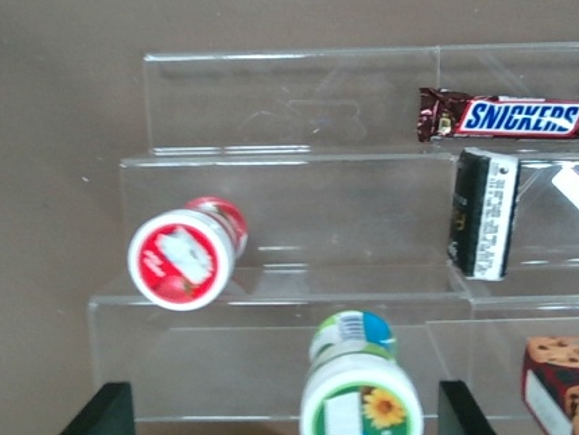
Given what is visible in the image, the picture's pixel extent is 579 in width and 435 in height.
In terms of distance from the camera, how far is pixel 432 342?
16.18 inches

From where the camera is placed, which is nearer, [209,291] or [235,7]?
[209,291]

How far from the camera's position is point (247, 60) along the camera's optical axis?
434mm

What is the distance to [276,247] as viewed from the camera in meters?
0.457

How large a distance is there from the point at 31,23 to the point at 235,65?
17.4 centimetres

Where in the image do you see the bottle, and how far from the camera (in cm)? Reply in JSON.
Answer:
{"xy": [358, 399], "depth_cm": 22.9}

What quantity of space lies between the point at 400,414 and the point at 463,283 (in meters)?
0.130

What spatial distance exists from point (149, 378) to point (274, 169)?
192 mm

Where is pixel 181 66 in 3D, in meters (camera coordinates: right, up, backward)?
(-0.090, 0.126, -0.439)

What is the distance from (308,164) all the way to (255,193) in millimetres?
52

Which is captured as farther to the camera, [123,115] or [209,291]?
[123,115]

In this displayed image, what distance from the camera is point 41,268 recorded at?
478mm

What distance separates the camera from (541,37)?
413mm

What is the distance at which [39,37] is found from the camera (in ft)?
1.454

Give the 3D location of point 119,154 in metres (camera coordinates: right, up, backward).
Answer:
(-0.146, 0.054, -0.455)

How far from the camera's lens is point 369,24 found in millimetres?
422

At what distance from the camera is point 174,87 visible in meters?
0.442
